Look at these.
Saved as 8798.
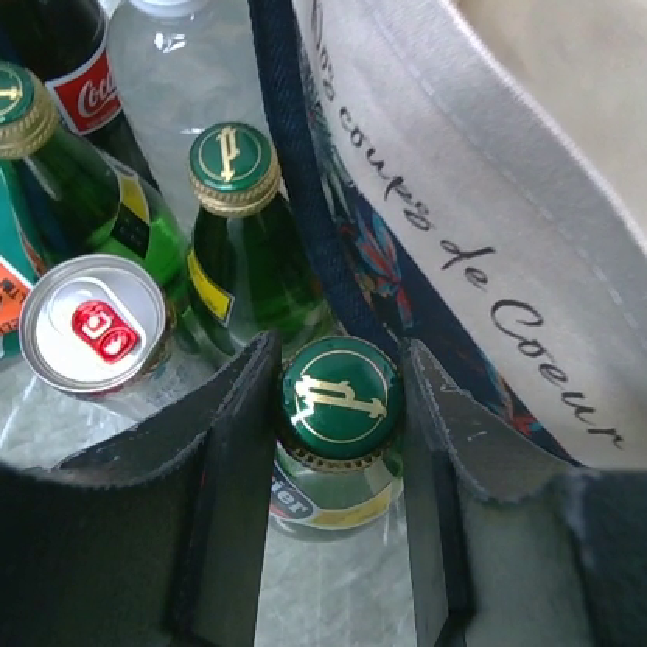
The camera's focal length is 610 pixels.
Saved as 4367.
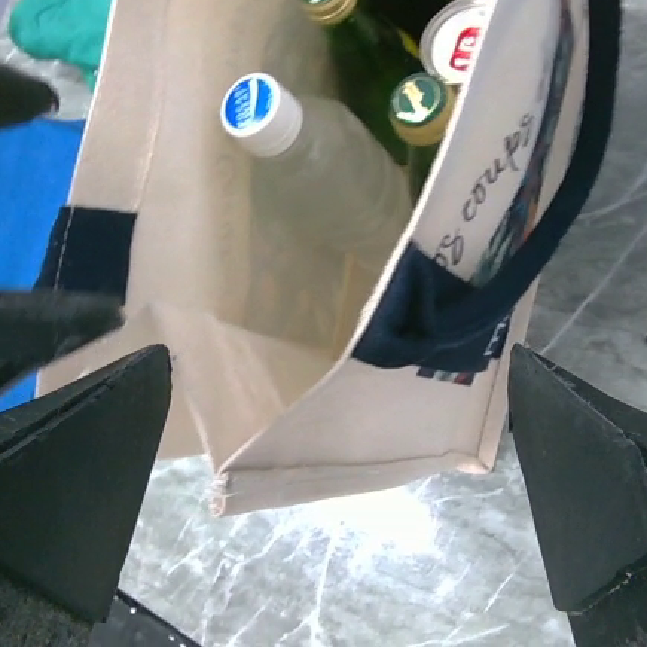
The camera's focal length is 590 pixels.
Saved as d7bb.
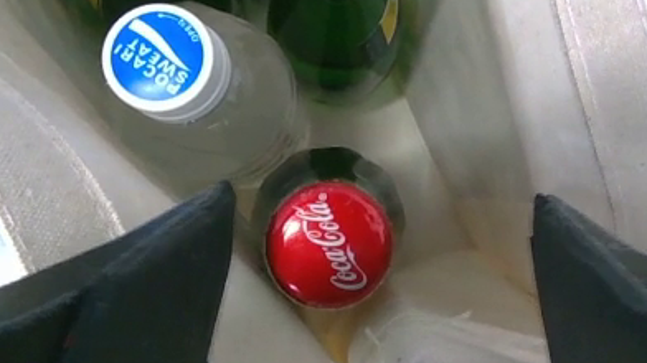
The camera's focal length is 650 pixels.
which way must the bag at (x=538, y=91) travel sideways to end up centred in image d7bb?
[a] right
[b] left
b
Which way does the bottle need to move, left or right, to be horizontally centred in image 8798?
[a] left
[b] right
b
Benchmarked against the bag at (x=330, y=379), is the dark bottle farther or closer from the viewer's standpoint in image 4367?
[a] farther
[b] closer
a
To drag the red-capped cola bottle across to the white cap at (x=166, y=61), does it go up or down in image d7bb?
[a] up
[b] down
a
